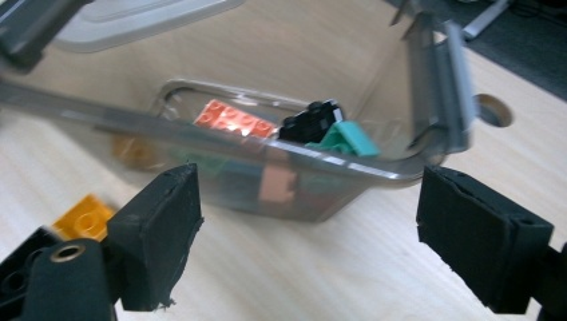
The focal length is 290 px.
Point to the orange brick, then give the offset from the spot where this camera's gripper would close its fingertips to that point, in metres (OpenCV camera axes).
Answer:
(84, 214), offset (-0.154, 0.033, 0.100)

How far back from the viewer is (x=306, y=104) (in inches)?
11.95

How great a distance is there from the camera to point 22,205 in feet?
0.748

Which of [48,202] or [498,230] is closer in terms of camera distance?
[498,230]

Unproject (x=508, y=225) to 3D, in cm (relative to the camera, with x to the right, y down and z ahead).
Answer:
(4.9, 1.4, 6.3)

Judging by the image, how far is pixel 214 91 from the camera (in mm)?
299

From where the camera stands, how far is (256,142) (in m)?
0.124

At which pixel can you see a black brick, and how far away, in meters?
[310,121], 0.244 meters

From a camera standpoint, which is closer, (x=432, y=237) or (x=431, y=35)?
(x=432, y=237)

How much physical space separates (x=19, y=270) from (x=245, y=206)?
15.0 cm

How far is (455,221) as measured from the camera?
0.079 m

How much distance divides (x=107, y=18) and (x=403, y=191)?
1.225ft

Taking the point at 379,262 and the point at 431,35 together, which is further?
the point at 379,262

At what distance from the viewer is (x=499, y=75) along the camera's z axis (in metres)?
0.369

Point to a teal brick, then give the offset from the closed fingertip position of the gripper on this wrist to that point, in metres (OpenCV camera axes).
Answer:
(345,139), offset (0.034, -0.021, 0.086)

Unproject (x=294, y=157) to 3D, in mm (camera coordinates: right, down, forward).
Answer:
(5, -1, 123)

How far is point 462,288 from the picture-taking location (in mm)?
232

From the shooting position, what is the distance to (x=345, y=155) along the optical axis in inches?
4.94

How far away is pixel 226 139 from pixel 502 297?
102 mm

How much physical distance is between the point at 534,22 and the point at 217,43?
2.066 metres
